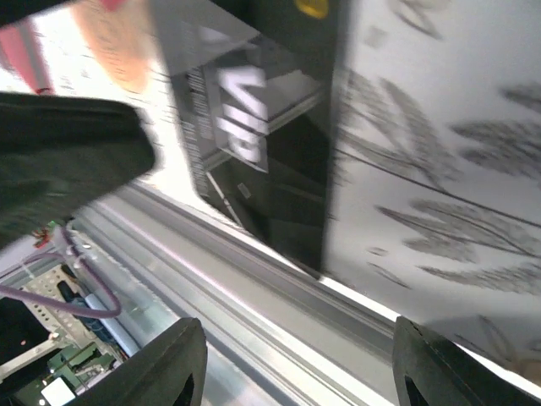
Question: what is distance of the point at (221,47) to the camera
Use inches.
Answer: Approx. 2.9 inches

Question: What is the depth separation between the point at (112,176) and the point at (173,117), the farther of the two (inches)?
Answer: Approx. 1.7 inches

Question: Depth of the point at (306,342) from the viewer (inches)?
Answer: Approx. 4.8 inches

Question: Which is closest to the camera between the point at (226,182) and the point at (281,331)?
Answer: The point at (226,182)

Question: From the camera's point of view, is the point at (328,370) more than 10 inches away?
Answer: No

